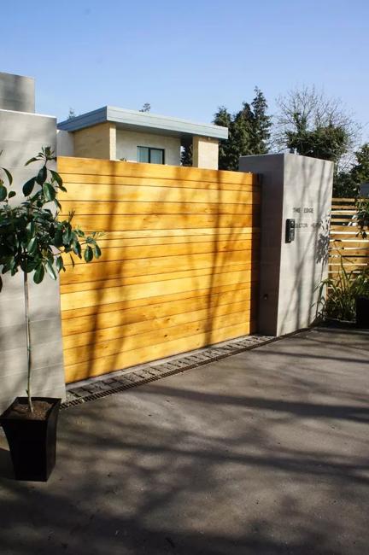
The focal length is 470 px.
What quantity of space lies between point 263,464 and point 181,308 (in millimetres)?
2415

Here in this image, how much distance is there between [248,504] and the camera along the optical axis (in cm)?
266

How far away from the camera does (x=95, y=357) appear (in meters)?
4.51

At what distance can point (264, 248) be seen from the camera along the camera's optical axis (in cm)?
618

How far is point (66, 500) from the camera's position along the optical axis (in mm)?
2668

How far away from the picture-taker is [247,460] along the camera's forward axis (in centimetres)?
314

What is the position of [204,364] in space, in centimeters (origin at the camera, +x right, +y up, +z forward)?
(21, -93, 505)

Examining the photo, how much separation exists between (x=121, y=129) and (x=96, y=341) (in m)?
14.3

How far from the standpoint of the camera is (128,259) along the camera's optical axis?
15.2ft

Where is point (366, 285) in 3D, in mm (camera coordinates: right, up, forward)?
(2826, -126, 7359)

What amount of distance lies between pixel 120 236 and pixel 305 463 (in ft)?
8.46

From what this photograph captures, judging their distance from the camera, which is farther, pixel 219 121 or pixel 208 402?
pixel 219 121

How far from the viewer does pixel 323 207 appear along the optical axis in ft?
22.3

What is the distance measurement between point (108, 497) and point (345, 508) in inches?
52.6

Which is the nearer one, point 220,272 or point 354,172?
point 220,272

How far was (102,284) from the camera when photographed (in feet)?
14.6

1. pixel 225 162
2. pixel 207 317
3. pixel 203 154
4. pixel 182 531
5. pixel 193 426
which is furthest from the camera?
pixel 225 162

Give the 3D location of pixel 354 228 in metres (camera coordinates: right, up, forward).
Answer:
(2.70, 0.78, 7.54)

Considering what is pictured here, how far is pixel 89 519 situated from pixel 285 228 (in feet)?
14.5

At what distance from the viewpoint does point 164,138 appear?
18953mm

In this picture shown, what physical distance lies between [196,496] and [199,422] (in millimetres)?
979

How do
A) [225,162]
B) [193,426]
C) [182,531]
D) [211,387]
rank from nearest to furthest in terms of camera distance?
1. [182,531]
2. [193,426]
3. [211,387]
4. [225,162]

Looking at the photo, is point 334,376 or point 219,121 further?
point 219,121
